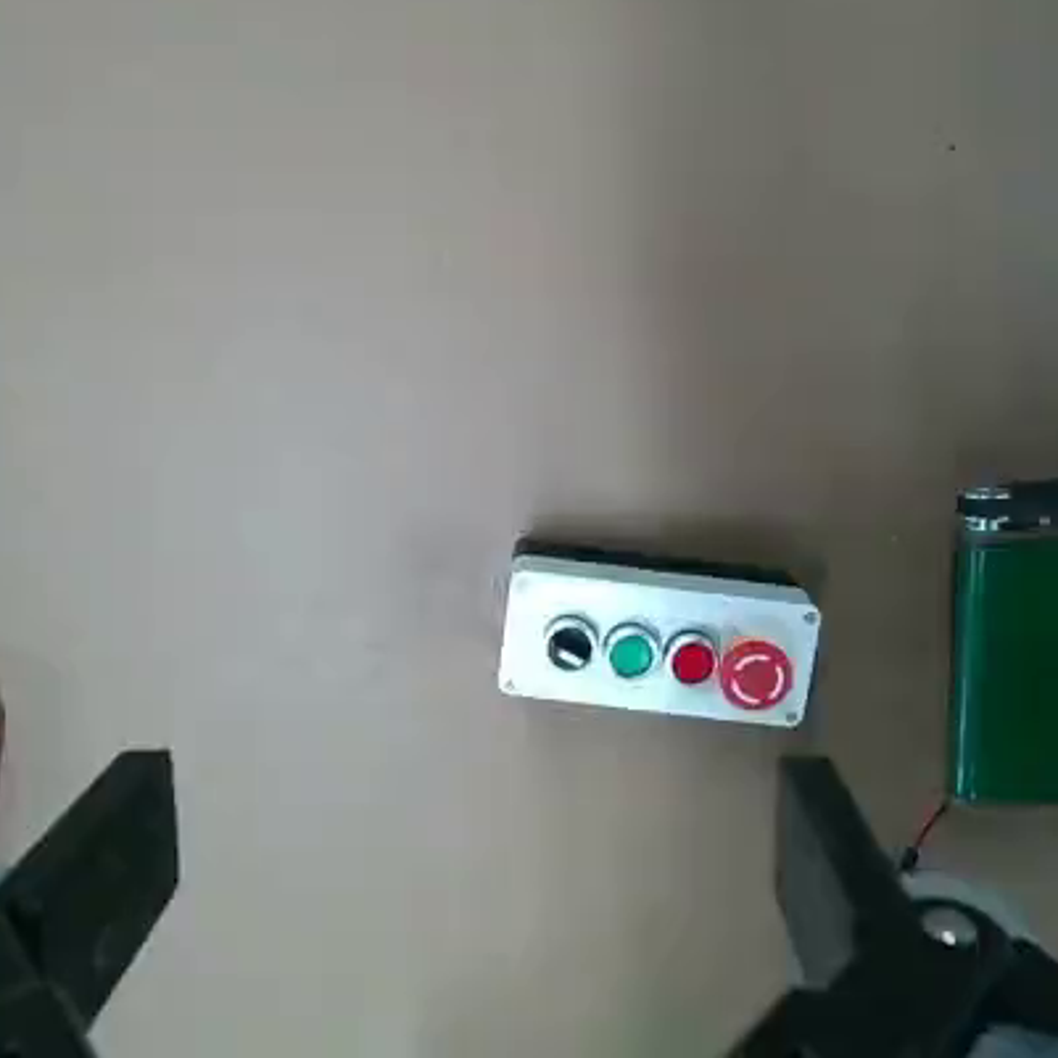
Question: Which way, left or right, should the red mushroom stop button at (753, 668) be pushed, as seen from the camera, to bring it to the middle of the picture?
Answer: Left.

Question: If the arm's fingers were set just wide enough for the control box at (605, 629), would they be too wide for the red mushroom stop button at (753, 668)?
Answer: Yes.

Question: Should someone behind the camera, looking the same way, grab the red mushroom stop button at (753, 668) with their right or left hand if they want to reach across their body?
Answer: Left.

